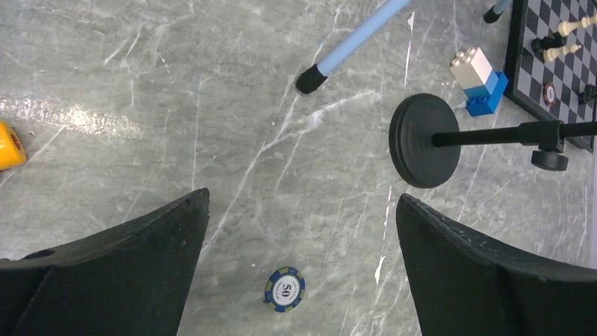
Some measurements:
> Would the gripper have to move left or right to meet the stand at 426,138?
right
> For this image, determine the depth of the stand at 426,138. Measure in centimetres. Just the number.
37.5
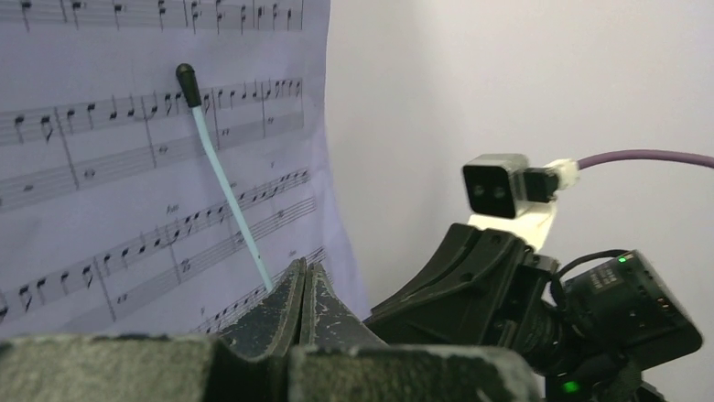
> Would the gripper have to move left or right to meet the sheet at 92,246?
left
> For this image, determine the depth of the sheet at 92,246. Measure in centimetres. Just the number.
11.0
